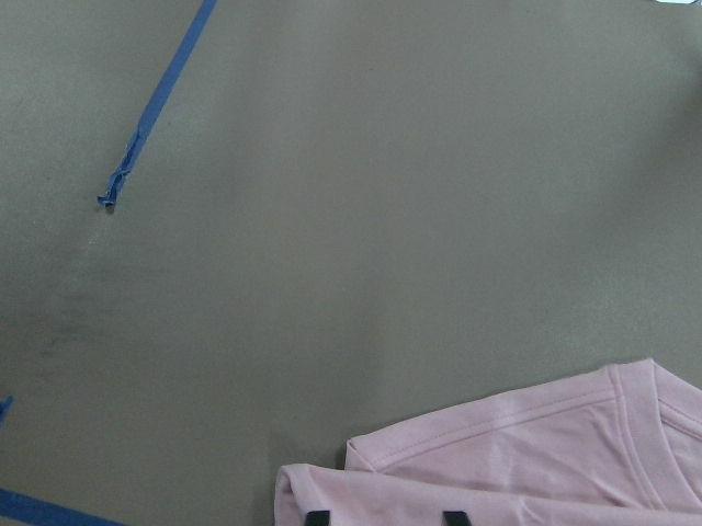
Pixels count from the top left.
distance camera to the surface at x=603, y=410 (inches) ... 9.6
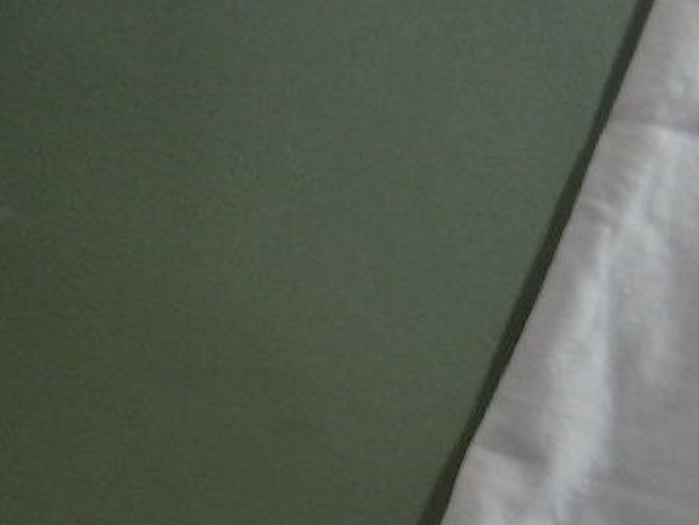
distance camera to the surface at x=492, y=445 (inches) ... 5.8
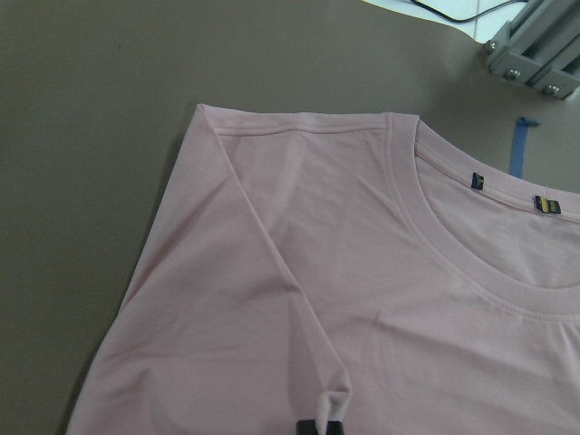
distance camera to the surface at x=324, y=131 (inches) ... 10.8
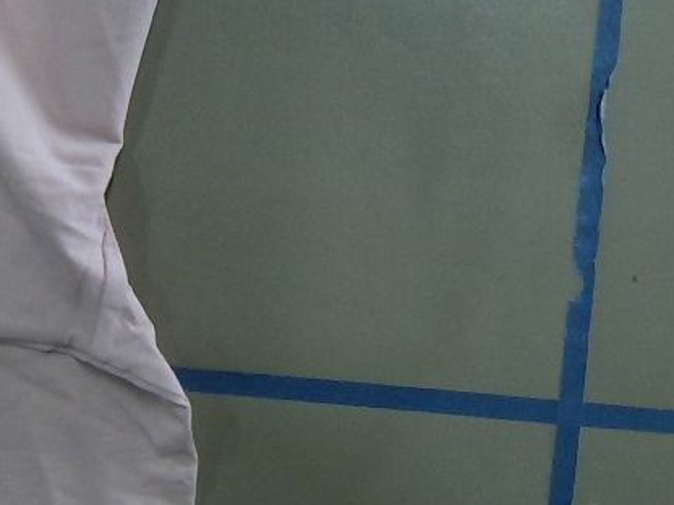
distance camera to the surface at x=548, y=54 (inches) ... 11.8
